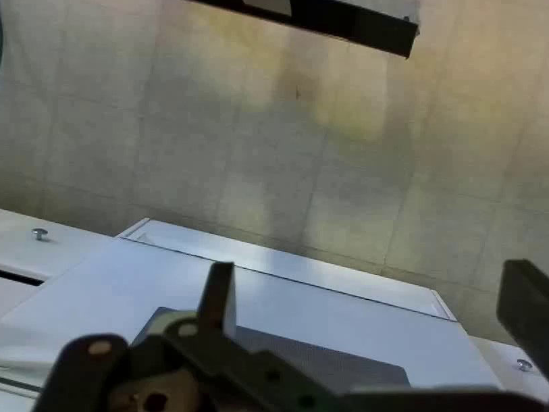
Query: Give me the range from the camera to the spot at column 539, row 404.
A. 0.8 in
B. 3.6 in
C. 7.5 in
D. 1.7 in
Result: B.
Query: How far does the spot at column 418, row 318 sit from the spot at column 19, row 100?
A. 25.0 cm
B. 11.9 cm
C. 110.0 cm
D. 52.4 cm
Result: C.
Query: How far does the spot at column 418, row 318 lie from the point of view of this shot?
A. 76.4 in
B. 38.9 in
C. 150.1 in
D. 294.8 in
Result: B.
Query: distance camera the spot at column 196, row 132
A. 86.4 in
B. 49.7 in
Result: B.
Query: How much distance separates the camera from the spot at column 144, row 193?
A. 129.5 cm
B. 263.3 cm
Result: A.
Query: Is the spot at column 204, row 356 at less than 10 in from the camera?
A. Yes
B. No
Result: A.
